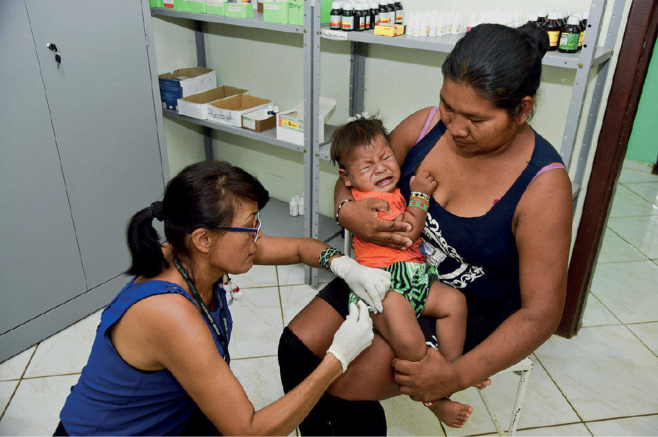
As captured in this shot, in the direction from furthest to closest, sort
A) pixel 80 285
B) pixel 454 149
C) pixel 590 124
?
1. pixel 80 285
2. pixel 590 124
3. pixel 454 149

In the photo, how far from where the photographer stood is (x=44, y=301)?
7.90ft

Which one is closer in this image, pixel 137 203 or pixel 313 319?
pixel 313 319

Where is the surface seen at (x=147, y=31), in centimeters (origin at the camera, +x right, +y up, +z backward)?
(-93, 95, -249)

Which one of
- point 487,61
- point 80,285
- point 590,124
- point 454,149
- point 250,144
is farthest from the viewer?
point 250,144

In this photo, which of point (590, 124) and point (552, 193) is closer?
point (552, 193)

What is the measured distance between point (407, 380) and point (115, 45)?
6.79ft

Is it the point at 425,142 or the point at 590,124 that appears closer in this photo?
the point at 425,142

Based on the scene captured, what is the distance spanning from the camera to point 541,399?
217 cm

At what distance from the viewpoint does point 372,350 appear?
4.82ft

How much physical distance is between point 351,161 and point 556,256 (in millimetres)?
731

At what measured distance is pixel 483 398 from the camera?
1833 millimetres

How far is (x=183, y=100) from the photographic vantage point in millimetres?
2902

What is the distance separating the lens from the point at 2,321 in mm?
2275

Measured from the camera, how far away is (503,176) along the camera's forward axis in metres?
1.40

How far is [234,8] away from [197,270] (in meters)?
1.68

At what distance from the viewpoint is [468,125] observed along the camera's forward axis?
1.27 metres

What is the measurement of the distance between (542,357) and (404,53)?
65.6 inches

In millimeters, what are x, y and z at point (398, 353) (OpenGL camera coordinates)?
(202, -390, -1416)

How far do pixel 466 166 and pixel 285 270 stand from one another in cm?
176

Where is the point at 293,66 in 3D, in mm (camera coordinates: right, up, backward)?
(-211, 912, -2939)

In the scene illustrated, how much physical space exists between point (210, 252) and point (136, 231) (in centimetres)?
19

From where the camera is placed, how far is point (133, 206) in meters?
2.67
